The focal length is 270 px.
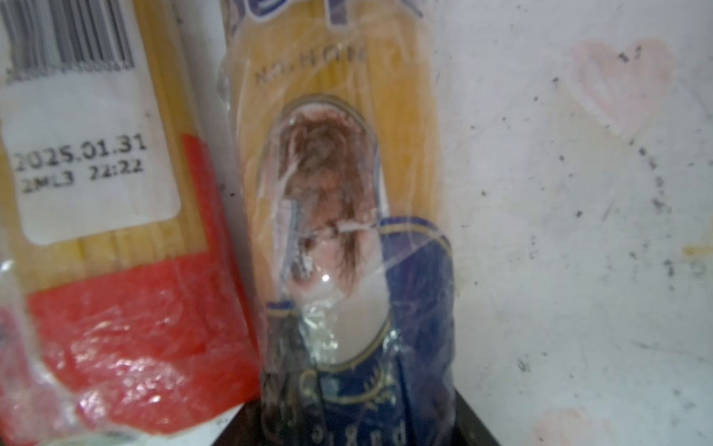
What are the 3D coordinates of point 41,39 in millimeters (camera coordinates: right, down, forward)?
(-79, -43, 68)

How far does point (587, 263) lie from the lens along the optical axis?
0.318ft

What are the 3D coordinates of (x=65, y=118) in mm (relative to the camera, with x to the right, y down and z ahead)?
(-73, -25, 67)

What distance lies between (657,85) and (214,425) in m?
0.197

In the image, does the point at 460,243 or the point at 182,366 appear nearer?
the point at 182,366

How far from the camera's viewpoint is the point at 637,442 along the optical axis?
95mm

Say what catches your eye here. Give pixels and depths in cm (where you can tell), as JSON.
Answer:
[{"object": "yellow-and-blue pack", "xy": [338, 108]}, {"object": "red-ended pack", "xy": [104, 199], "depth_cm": 6.7}]

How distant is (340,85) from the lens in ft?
0.204

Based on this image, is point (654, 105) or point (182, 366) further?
point (654, 105)

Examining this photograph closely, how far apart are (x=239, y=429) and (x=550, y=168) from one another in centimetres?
12.5

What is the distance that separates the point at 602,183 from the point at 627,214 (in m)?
0.014

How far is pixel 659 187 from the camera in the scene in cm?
9.8

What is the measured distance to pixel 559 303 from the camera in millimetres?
96

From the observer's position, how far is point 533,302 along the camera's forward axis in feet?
0.316

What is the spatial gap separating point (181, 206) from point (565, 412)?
145 mm

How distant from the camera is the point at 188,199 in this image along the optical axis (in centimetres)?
7.5

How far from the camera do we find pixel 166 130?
0.243 feet
